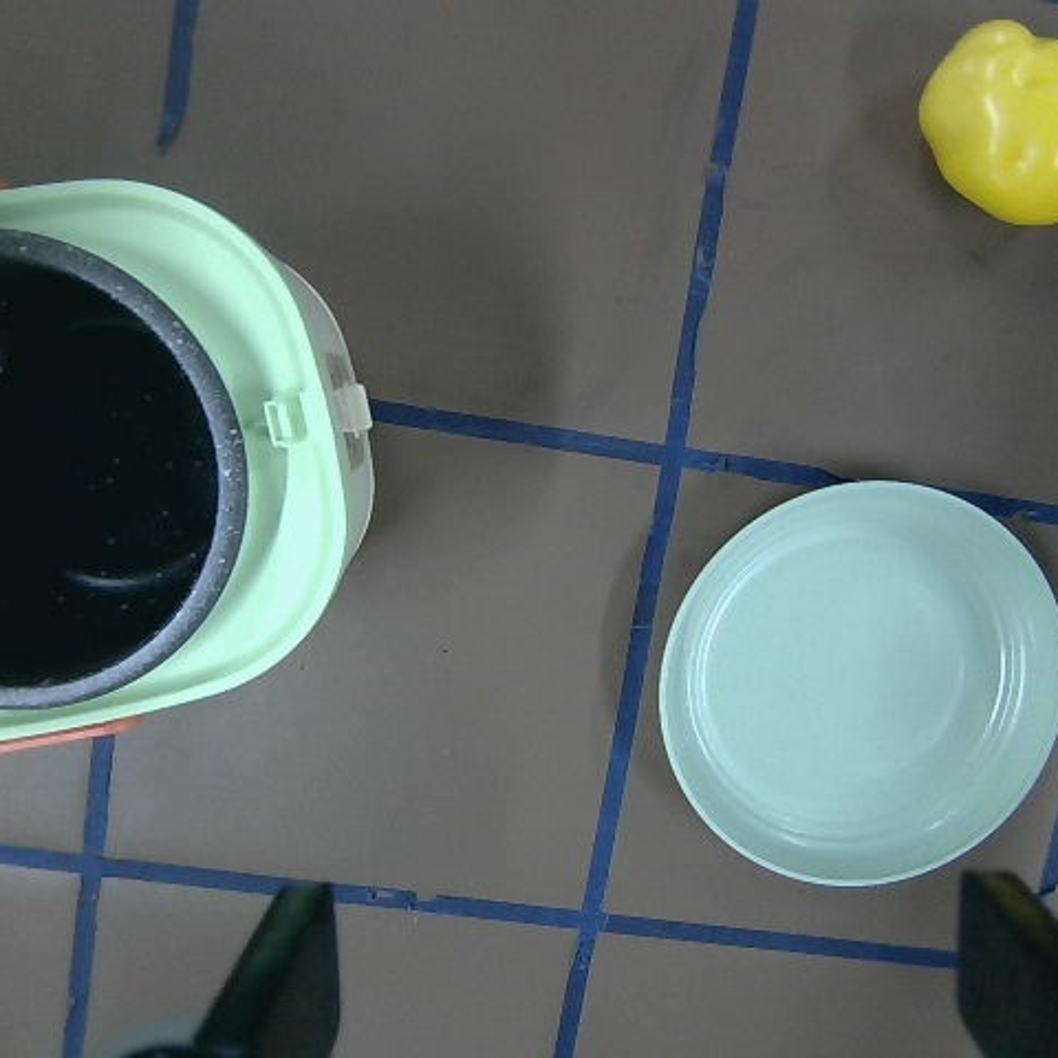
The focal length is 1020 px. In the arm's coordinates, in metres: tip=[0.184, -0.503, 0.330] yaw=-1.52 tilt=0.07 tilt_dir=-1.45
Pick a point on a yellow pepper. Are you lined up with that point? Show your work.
Yellow pepper: at (1017, 122)
Spot straight below the gripper: (542, 588)
Error right in the picture ~ 0.206 m
Error up in the picture ~ 0.207 m
Picture right, in the arm's axes = (cos(yaw), sin(yaw)) = (cos(-1.52), sin(-1.52)) = (0.051, -0.999)
Picture up, in the arm's axes = (-sin(yaw), cos(yaw)) = (0.999, 0.051)
Move = error right * picture right + error up * picture up = 0.206 * (0.051, -0.999) + 0.207 * (0.999, 0.051) = (0.217, -0.195) m
Goal = tip + move = (0.184, -0.503) + (0.217, -0.195) = (0.401, -0.698) m
Distance to move = sqrt(0.217**2 + (-0.195)**2) = 0.292 m
Lined up (within 0.02 m)? 0.292 >= 0.02, so no
